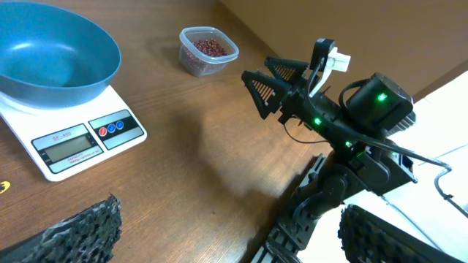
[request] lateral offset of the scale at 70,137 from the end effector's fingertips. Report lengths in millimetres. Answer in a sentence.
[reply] I need to move sideways to line up with the scale at 70,137, and the move is 230 mm to the left.
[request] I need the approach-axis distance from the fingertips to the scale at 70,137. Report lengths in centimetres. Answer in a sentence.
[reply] Only counting the approach direction, the scale at 70,137 is forward of the fingertip plane by 22.2 cm.
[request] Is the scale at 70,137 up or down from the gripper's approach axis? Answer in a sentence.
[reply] In the gripper frame, pointing straight at the scale at 70,137 requires the gripper to move down.
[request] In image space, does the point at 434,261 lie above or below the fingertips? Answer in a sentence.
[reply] The point at 434,261 appears below the fingertips in the frame.
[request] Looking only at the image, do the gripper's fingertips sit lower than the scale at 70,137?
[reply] Yes.
